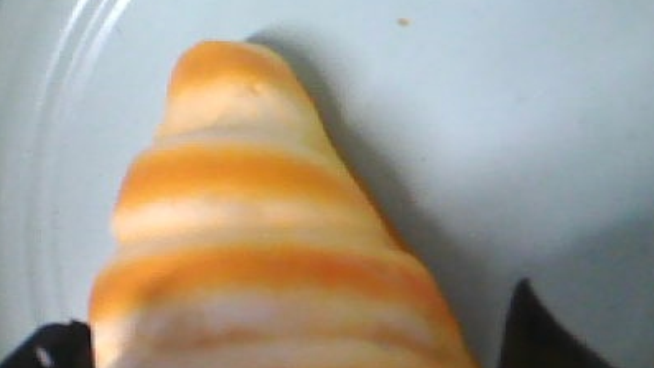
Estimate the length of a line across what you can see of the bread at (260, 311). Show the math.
True size ≈ 6.3 cm
Endpoints: (91, 303), (455, 322)
Size in the image = √((455 - 91)² + (322 - 303)²) = 364 px
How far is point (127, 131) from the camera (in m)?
0.21
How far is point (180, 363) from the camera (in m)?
0.12
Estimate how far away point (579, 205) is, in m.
0.15
